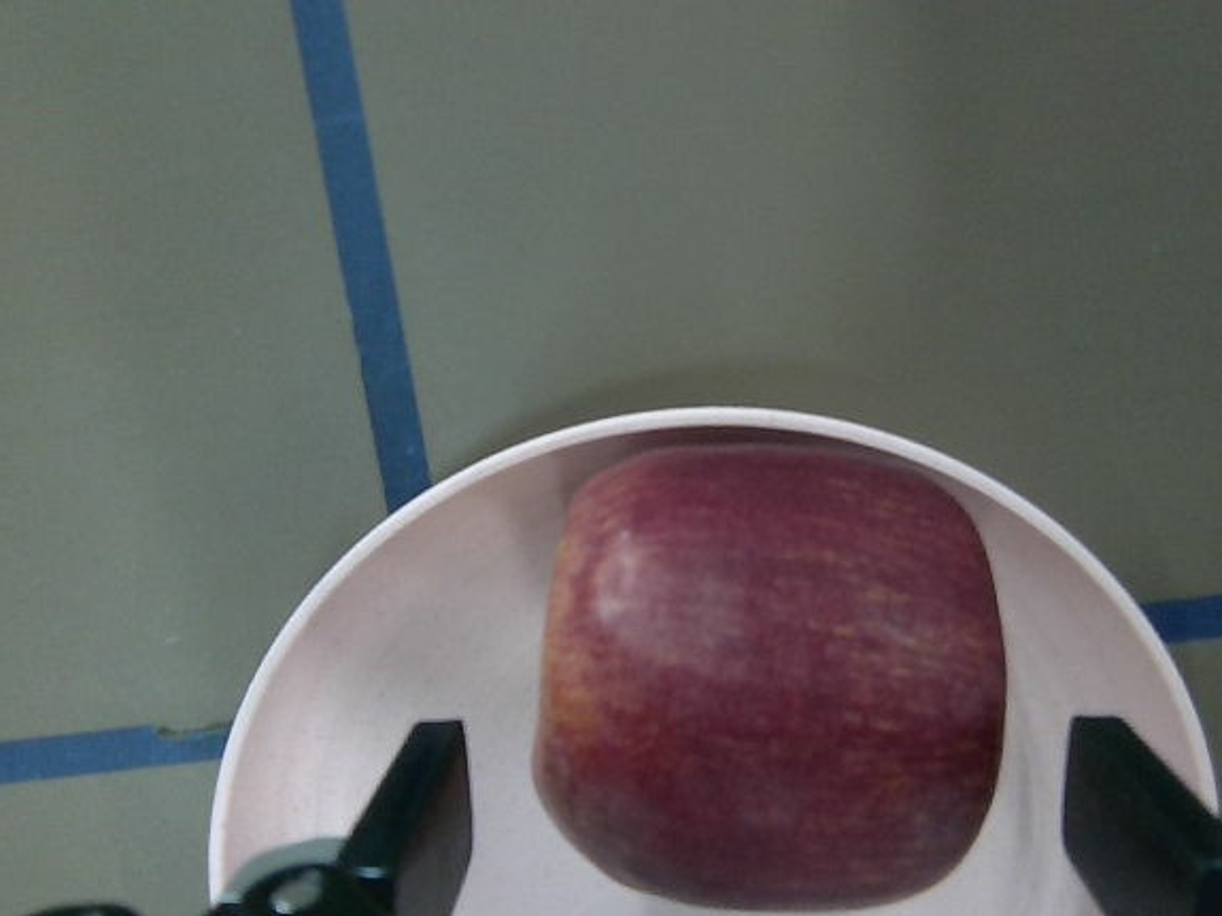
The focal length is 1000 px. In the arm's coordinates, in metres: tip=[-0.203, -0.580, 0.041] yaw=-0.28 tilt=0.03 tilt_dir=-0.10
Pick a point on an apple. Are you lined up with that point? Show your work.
Apple: at (772, 691)
Where the gripper would land: (764, 747)
Gap right in the image: about -0.002 m
Gap up in the image: about 0.020 m
Image right, in the arm's axes = (cos(yaw), sin(yaw)) = (cos(-0.28), sin(-0.28)) = (0.961, -0.276)
Image up, in the arm's axes = (-sin(yaw), cos(yaw)) = (0.276, 0.961)
Move = gap right * image right + gap up * image up = -0.002 * (0.961, -0.276) + 0.020 * (0.276, 0.961) = (0.004, 0.020) m
New position = tip + move = (-0.203, -0.580) + (0.004, 0.020) = (-0.199, -0.560) m
Length of the move = sqrt(0.004^2 + 0.020^2) = 0.02040 m
Lined up (within 0.02 m)? 0.02040 >= 0.02, so no
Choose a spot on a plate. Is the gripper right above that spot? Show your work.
Plate: at (423, 628)
Where the gripper would land: (764, 747)
Gap right in the image: about -0.065 m
Gap up in the image: about 0.007 m
Image right, in the arm's axes = (cos(yaw), sin(yaw)) = (cos(-0.28), sin(-0.28)) = (0.961, -0.276)
Image up, in the arm's axes = (-sin(yaw), cos(yaw)) = (0.276, 0.961)
Move = gap right * image right + gap up * image up = -0.065 * (0.961, -0.276) + 0.007 * (0.276, 0.961) = (-0.061, 0.025) m
New position = tip + move = (-0.203, -0.580) + (-0.061, 0.025) = (-0.264, -0.555) m
Length of the move = sqrt((-0.061)^2 + 0.025^2) = 0.066 m
Lined up (within 0.02 m)? 0.066 >= 0.02, so no
